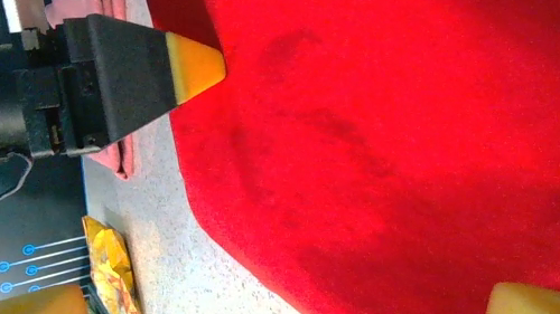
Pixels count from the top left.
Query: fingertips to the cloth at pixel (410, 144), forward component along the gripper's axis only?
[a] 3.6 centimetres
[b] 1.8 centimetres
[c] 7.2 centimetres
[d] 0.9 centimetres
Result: [c]
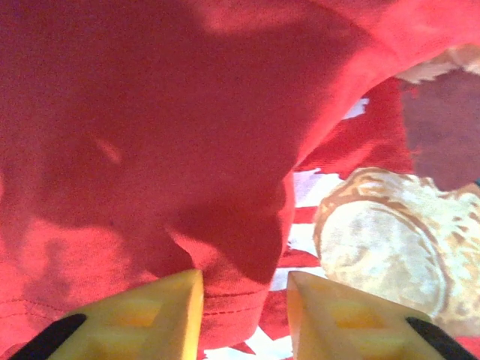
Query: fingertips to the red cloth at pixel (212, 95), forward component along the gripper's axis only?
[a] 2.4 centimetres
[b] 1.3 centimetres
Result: [a]
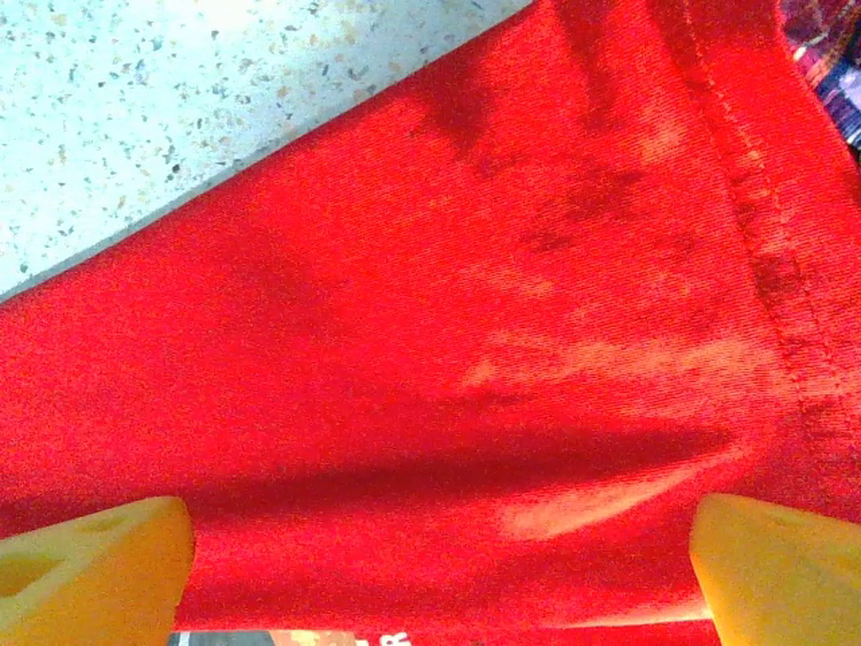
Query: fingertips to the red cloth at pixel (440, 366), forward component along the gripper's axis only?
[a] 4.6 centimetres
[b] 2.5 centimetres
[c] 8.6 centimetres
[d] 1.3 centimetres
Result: [a]
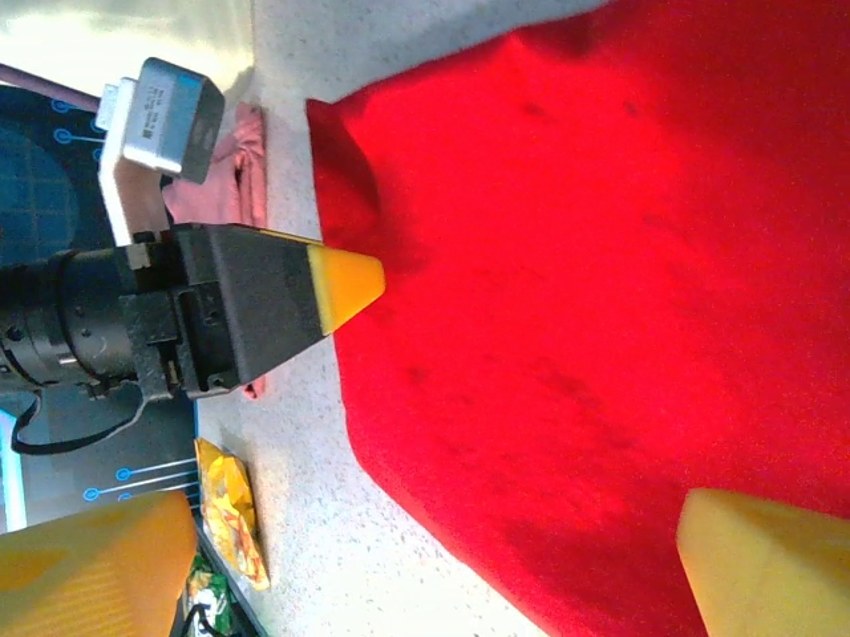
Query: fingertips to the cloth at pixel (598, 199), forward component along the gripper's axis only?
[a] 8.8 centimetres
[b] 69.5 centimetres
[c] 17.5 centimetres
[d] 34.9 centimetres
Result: [a]
